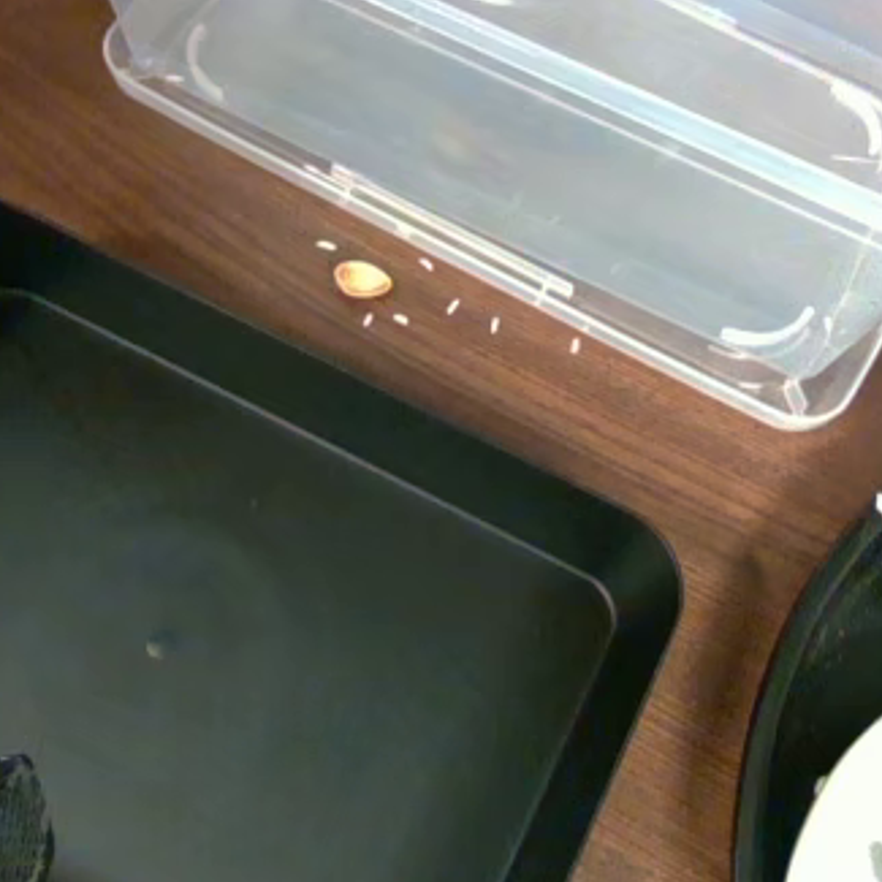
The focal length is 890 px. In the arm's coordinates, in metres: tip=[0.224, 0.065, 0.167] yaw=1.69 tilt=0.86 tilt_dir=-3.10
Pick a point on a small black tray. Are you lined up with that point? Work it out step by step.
Small black tray: at (869, 644)
Spot straight below the gripper: (422, 834)
Offset right in the image ≈ 0.146 m
Offset up in the image ≈ 0.059 m
Image right, in the arm's axes = (cos(yaw), sin(yaw)) = (cos(1.69), sin(1.69)) = (-0.119, 0.993)
Image up, in the arm's axes = (-sin(yaw), cos(yaw)) = (-0.993, -0.119)
Move = offset right × image right + offset up × image up = 0.146 × (-0.119, 0.993) + 0.059 × (-0.993, -0.119) = (-0.076, 0.138) m
Target = tip + move = (0.224, 0.065) + (-0.076, 0.138) = (0.148, 0.203) m
Length of the move = √((-0.076)² + 0.138²) = 0.158 m
Lined up (within 0.02 m)? 0.158 ≥ 0.02, so no
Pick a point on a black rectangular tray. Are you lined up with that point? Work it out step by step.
Black rectangular tray: at (42, 525)
Spot straight below the gripper: (422, 834)
Offset right in the image ≈ -0.125 m
Offset up in the image ≈ 0.091 m
Image right, in the arm's axes = (cos(yaw), sin(yaw)) = (cos(1.69), sin(1.69)) = (-0.119, 0.993)
Image up, in the arm's axes = (-sin(yaw), cos(yaw)) = (-0.993, -0.119)
Move = offset right × image right + offset up × image up = -0.125 × (-0.119, 0.993) + 0.091 × (-0.993, -0.119) = (-0.075, -0.135) m
Target = tip + move = (0.224, 0.065) + (-0.075, -0.135) = (0.149, -0.070) m
Length of the move = √((-0.075)² + (-0.135)²) = 0.154 m
Lined up (within 0.02 m)? 0.154 ≥ 0.02, so no
